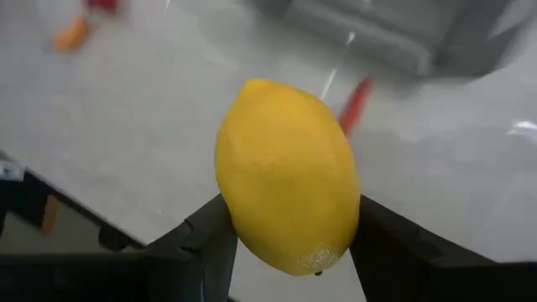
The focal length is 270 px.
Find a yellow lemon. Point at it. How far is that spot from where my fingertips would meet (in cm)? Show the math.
Where the fingertips would meet: pixel (296, 199), depth ~ 10.9 cm
Yellow lemon: pixel (288, 174), depth ~ 8.6 cm
Ahead = object depth - fingertip depth = 8.6 - 10.9 = -2.3 cm
Right of the fingertips ~ -0.5 cm
Down from the fingertips ~ -1.2 cm
Straight-line distance = sqrt(ahead**2 + right**2 + down**2) = sqrt((-2.3)**2 + (-0.5)**2 + (-1.2)**2) = 2.6 cm
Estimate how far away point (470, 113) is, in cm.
22.2
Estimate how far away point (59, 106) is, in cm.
32.9
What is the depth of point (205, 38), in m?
0.271
